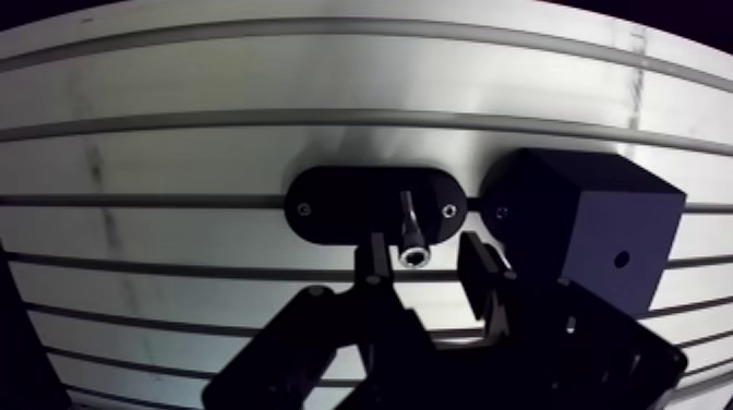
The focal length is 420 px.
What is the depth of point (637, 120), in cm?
22.1
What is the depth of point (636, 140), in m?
0.230
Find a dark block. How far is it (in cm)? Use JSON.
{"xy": [584, 224], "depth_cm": 17.2}
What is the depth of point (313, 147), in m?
0.230
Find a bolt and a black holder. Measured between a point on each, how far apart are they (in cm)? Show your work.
Bolt: at (411, 233), depth ≈ 18.5 cm
Black holder: at (332, 207), depth ≈ 22.6 cm
Difference in the image plane ≈ 3.9 cm
Depth difference = 22.6 - 18.5 = 4.1 cm
Distance = √(difference in the image plane² + depth difference²) = √(3.9² + 4.1²) = 5.7 cm
